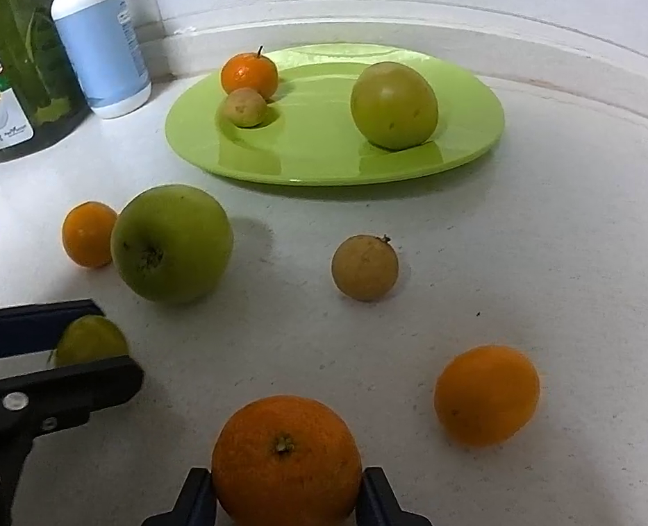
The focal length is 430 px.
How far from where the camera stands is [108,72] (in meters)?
0.305

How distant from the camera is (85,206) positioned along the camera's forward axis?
7.59 inches

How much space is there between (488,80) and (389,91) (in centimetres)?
18.7

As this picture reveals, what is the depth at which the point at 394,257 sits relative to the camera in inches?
6.49

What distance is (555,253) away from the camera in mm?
193

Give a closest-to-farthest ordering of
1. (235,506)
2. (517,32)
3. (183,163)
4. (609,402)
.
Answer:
(235,506) → (609,402) → (183,163) → (517,32)

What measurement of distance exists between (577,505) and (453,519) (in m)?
0.048

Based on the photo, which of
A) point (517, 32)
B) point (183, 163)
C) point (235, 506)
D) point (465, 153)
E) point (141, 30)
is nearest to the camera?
point (235, 506)

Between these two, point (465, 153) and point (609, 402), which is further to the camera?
point (465, 153)

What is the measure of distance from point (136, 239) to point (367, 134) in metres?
0.140

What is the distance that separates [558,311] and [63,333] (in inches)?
8.00

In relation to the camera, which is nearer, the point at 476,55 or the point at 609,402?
the point at 609,402

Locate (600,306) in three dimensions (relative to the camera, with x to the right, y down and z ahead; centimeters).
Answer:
(12.9, 1.2, 17.0)

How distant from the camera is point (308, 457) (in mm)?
96

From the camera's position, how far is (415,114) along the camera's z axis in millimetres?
219

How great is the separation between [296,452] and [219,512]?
0.048 m

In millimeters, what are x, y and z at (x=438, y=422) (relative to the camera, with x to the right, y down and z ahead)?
(41, 53, 137)

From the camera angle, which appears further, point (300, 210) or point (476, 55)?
point (476, 55)

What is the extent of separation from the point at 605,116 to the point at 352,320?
334 millimetres

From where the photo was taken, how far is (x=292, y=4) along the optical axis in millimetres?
343

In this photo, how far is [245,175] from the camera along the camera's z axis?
212 millimetres

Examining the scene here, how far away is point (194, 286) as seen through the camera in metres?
0.161

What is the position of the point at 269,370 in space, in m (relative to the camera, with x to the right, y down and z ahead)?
(-0.020, 0.040, 0.154)
